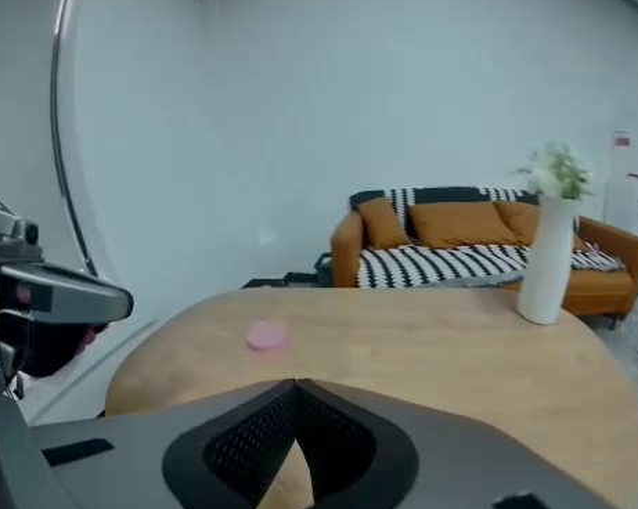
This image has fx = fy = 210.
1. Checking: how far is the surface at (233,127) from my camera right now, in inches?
51.9 inches
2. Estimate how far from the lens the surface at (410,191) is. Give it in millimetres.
1212 millimetres
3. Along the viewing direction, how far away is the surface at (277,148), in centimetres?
132.9 centimetres
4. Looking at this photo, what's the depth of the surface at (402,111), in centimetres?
110.7 centimetres
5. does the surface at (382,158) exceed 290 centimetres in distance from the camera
no
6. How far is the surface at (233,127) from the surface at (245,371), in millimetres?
1580 millimetres
